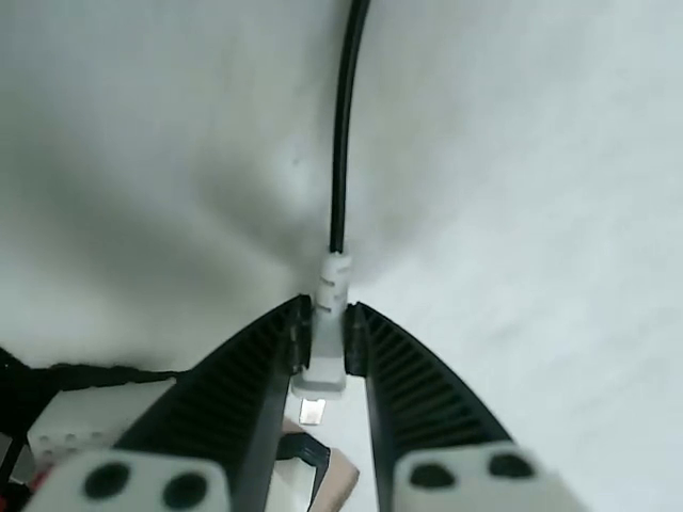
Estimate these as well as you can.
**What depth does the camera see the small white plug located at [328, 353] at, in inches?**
I'd estimate 4.9 in.

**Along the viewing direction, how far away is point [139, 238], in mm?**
Roughly 126 mm.

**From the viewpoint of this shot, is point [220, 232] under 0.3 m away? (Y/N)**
Y

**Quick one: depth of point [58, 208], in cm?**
Close to 12.4 cm.

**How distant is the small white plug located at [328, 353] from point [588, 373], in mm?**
It comes to 73 mm.

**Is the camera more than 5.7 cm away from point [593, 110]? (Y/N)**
Y

